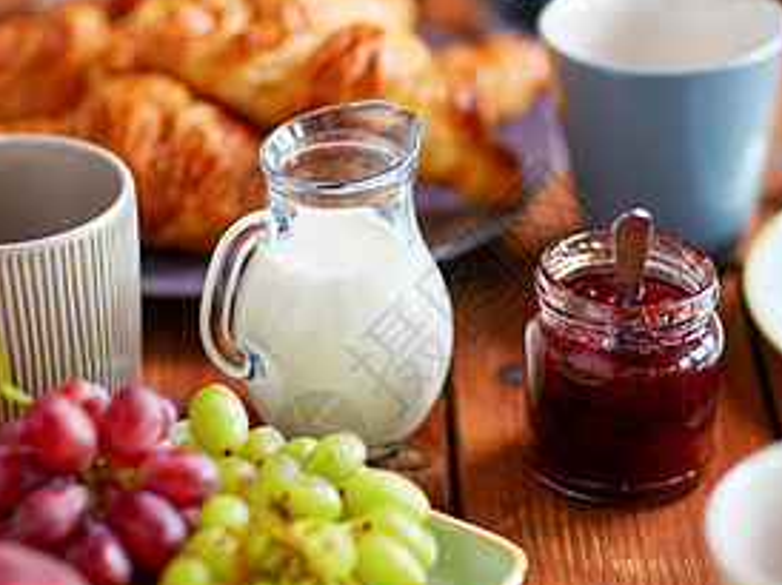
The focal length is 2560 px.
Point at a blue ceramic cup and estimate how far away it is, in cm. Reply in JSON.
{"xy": [669, 98], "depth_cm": 95.8}
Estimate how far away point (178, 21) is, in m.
1.000
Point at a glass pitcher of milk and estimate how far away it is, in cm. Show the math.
Pixel: (332, 283)
Edges: (329, 432), (338, 107)
Size in the image = sqrt((338 - 329)^2 + (432 - 107)^2) = 325 px
True size ≈ 11.0 cm
Depth = focal length * true size / size in the image = 2560 * 11.0 / 325 = 86.6 cm
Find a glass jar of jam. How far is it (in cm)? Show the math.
Pixel: (623, 369)
Edges: (609, 232), (617, 500)
Size in the image = sqrt((617 - 609)^2 + (500 - 232)^2) = 268 px
True size ≈ 8.8 cm
Depth = focal length * true size / size in the image = 2560 * 8.8 / 268 = 84.1 cm
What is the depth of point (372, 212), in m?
0.859
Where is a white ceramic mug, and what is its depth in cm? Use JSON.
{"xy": [12, 255], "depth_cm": 83.0}
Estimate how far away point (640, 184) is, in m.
0.980
